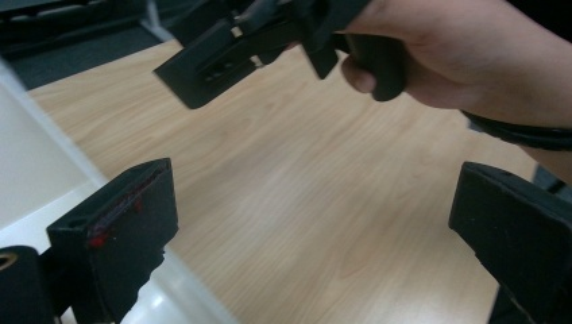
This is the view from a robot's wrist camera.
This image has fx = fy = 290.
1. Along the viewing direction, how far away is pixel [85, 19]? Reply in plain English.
It's roughly 1635 mm from the lens.
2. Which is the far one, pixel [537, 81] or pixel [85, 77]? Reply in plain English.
Farther: pixel [85, 77]
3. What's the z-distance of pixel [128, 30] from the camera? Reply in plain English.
That's 1745 mm.
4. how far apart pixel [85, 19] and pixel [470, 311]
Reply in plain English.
It comes to 2107 mm.
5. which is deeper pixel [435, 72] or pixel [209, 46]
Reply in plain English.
Pixel [435, 72] is further away.
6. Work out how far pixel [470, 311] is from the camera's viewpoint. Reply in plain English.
Looks like 275 mm.
